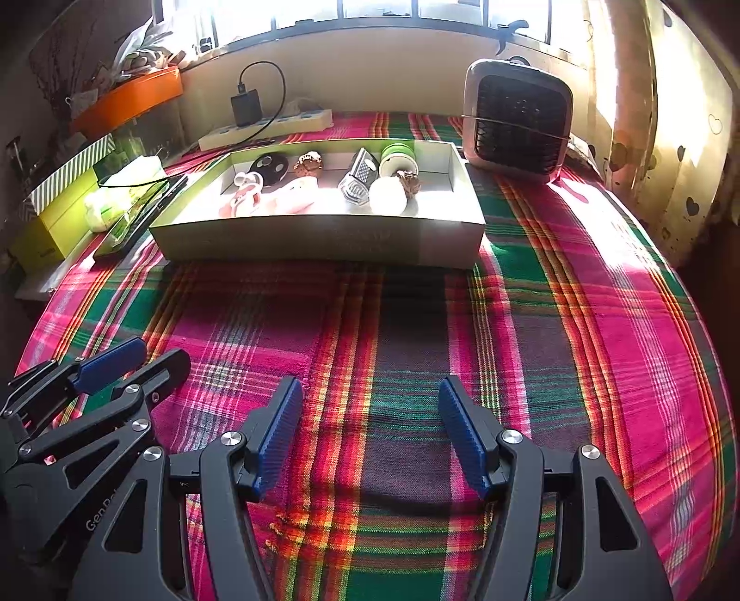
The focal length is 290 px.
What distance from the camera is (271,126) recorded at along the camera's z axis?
38.5 centimetres

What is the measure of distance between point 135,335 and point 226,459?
0.509ft

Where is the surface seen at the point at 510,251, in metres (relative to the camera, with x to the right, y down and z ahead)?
(0.103, -0.042, 0.184)

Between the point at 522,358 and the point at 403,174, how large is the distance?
16.3cm

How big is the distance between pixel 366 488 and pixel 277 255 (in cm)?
14.8

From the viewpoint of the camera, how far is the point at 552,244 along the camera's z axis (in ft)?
0.621

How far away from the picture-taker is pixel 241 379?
0.432ft

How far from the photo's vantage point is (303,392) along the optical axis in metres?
0.127

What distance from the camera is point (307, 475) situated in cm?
10.2

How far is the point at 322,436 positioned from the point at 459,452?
0.058m

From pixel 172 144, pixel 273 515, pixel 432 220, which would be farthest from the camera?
pixel 172 144

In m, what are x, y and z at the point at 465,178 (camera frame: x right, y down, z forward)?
(0.073, -0.099, 0.190)

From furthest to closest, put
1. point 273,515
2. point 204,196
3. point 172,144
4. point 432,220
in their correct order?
point 172,144 → point 204,196 → point 432,220 → point 273,515

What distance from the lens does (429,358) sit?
0.136 m

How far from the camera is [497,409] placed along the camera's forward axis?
0.116 meters

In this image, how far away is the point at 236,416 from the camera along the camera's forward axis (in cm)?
11.9

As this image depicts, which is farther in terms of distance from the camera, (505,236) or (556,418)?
(505,236)

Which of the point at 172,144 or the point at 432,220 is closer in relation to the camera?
the point at 432,220

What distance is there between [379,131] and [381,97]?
166 mm

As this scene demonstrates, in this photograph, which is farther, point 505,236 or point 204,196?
point 204,196

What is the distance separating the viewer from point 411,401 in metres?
0.123

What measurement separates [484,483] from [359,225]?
0.137 meters

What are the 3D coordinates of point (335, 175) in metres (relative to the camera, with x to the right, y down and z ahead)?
(-0.033, -0.135, 0.262)
